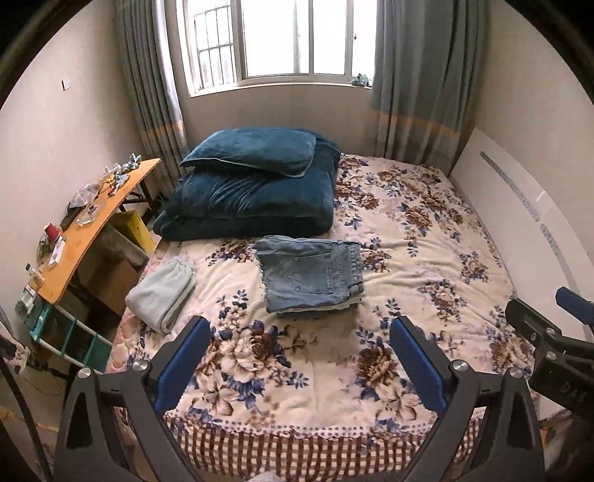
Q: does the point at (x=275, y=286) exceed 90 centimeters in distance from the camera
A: Nope.
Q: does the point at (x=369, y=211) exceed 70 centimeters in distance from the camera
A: Yep.
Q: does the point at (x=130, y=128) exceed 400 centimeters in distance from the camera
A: Nope.
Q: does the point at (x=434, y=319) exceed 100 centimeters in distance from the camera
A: Nope.
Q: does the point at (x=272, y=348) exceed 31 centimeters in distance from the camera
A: Yep.
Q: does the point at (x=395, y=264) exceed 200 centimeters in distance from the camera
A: Nope.
